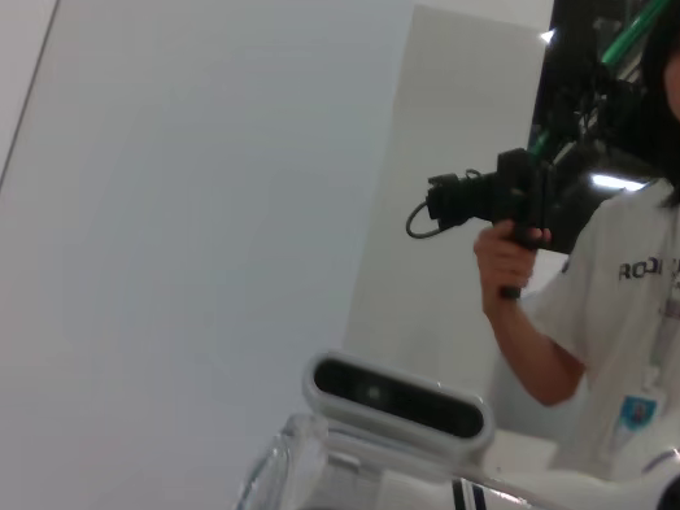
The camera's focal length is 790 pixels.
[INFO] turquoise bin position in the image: turquoise bin not found
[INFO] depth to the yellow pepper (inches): no yellow pepper in this image
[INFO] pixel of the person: column 653, row 264
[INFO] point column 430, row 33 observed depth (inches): 77.3
